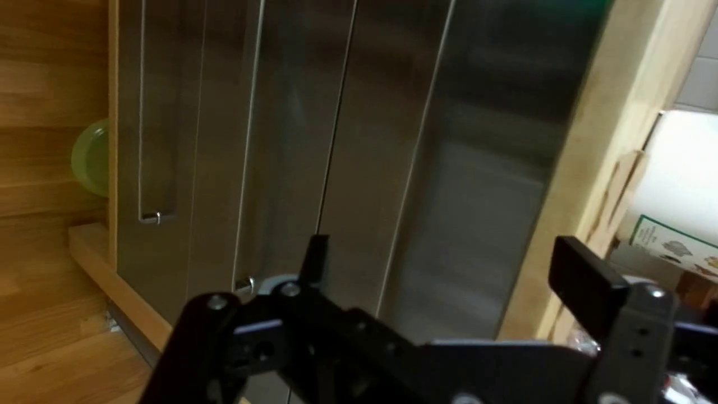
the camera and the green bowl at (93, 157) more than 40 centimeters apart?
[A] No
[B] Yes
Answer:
B
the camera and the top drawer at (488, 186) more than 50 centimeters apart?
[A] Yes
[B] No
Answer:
B
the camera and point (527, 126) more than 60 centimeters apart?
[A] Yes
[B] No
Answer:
B
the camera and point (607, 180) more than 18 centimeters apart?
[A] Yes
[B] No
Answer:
A
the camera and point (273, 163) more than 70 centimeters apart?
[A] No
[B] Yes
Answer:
A
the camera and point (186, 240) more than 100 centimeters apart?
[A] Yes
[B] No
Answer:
B
